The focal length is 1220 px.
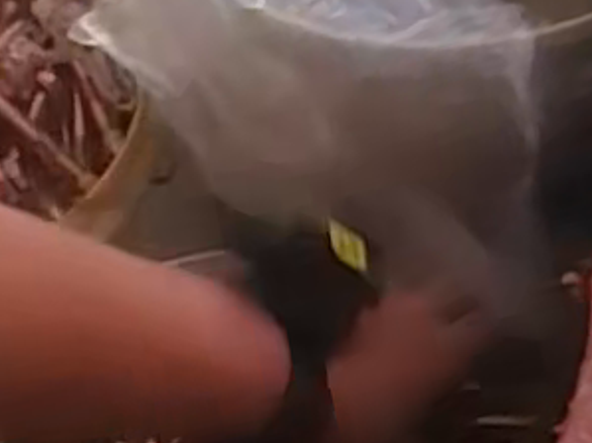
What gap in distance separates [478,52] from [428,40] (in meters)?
0.022

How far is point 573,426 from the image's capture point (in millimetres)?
370

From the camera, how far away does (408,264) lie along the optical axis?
54.6 centimetres

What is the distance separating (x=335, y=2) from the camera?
530mm

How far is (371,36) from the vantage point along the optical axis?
0.519 metres

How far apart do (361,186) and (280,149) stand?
39 millimetres

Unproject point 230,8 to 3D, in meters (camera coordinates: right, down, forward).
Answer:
(-0.028, -0.092, 0.533)

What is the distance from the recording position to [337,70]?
0.520 m

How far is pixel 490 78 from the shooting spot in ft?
1.673

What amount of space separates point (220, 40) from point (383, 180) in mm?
93

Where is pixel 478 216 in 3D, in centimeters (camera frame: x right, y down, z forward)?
(7.9, -0.2, 53.5)

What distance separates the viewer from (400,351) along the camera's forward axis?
499 mm

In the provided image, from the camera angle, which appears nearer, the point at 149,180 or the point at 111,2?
the point at 111,2

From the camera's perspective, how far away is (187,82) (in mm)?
528

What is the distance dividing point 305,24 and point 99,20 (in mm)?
103

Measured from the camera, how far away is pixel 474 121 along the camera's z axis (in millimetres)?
519

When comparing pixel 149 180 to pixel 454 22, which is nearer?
pixel 454 22

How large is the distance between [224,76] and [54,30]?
14.8 centimetres

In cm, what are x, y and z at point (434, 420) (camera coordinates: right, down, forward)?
(6.4, 9.1, 55.7)

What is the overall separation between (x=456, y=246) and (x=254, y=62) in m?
0.118
